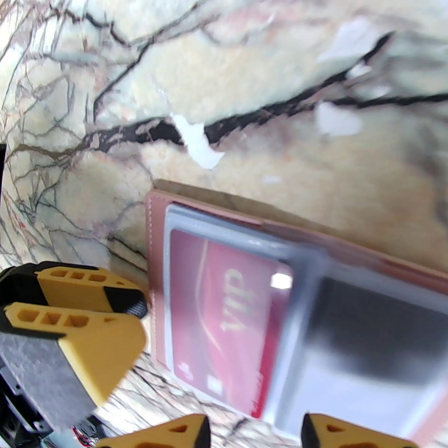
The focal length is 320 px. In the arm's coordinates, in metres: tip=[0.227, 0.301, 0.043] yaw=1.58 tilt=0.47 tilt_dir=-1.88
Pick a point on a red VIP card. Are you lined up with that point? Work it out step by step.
Red VIP card: at (223, 302)
Spot straight below the gripper: (299, 349)
Gap right in the picture ≈ -0.032 m
Gap up in the picture ≈ 0.014 m
Picture right, in the arm's axes = (cos(yaw), sin(yaw)) = (cos(1.58), sin(1.58)) = (-0.009, 1.000)
Picture up, in the arm's axes = (-sin(yaw), cos(yaw)) = (-1.000, -0.009)
Move = gap right × picture right + gap up × picture up = -0.032 × (-0.009, 1.000) + 0.014 × (-1.000, -0.009) = (-0.014, -0.032) m
Target = tip + move = (0.227, 0.301) + (-0.014, -0.032) = (0.213, 0.269) m
Distance to move = √((-0.014)² + (-0.032)²) = 0.035 m
Lined up (within 0.02 m)? 0.035 ≥ 0.02, so no
